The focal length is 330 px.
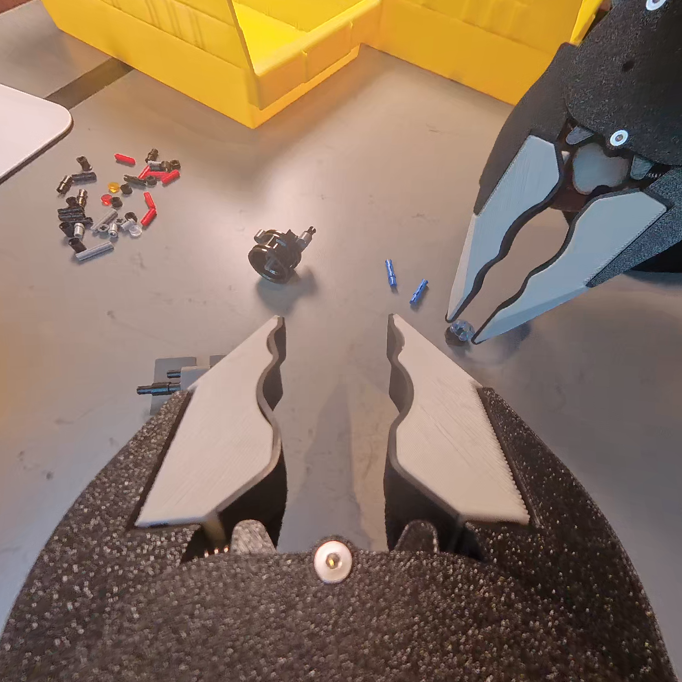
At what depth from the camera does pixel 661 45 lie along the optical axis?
128mm

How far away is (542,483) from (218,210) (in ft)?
0.913

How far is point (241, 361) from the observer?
0.105 meters

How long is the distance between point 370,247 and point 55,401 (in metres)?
0.228

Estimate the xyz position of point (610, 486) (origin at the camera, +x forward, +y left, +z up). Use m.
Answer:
(0.190, -0.159, -0.087)

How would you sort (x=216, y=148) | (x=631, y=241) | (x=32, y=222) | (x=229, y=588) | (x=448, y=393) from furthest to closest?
(x=216, y=148) → (x=32, y=222) → (x=631, y=241) → (x=448, y=393) → (x=229, y=588)

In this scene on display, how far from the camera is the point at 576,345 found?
0.770 feet

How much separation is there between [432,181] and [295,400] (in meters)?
0.238

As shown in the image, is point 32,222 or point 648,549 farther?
point 32,222

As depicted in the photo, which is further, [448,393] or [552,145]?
[552,145]

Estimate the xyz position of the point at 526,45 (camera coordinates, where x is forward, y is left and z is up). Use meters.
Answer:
(0.330, -0.180, 0.286)

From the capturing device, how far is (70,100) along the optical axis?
0.314 meters

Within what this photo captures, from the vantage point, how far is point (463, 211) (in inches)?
11.41

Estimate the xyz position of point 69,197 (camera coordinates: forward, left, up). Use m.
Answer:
(0.254, 0.205, 0.108)

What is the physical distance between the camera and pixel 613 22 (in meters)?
0.134

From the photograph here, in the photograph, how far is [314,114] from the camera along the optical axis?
0.338 metres

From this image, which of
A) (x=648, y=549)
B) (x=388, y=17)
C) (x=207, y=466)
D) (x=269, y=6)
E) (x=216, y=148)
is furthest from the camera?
(x=269, y=6)

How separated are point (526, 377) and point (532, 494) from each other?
177mm

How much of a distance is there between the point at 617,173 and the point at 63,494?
1.030 ft

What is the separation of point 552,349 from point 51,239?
0.366 meters

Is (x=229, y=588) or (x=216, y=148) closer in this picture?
(x=229, y=588)

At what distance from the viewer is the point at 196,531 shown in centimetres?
5.9

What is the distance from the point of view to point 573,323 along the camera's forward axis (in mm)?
244
